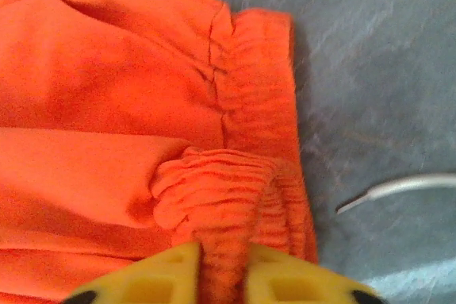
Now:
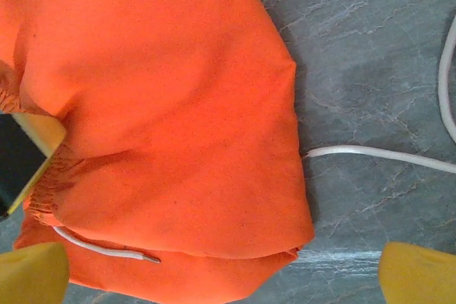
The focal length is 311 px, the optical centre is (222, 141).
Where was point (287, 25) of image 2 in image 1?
[301, 62]
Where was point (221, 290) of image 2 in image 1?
out of view
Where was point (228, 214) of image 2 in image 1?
hidden
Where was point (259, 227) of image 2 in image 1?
out of view
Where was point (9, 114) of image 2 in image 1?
moved
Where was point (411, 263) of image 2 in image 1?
on the gripper
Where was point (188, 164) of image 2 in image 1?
hidden
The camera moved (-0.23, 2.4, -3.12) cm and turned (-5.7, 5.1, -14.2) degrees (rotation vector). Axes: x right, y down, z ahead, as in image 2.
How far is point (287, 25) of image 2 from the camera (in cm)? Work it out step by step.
Match in image 1: (301, 62)
Lens distortion: small
Corrected for the turn = (301, 62) rotated by (5.7, -5.1, 14.2) degrees = (295, 49)
Parallax in y = 49 - 25 = 24 px
Pixels from centre = 49 - 141 = -92 px
Depth = (focal length * move down - pixels from centre * move ahead) / parallax = (311 * 2.4 - (-92) * (-3.12)) / 24 = (746.4 - 287.04) / 24 = 459.36 / 24 = 19.1 cm
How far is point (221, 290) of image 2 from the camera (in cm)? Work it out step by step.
Match in image 1: out of view, so can't triangulate
Estimated depth ≈ 20.8 cm
